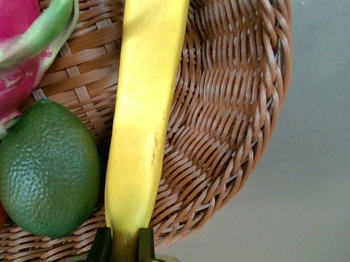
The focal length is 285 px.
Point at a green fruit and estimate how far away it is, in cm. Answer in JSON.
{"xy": [47, 169], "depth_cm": 15.6}
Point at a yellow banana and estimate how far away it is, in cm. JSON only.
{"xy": [146, 103], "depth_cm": 15.1}
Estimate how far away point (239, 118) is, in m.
0.169
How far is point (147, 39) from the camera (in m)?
0.146
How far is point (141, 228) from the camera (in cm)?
15.4
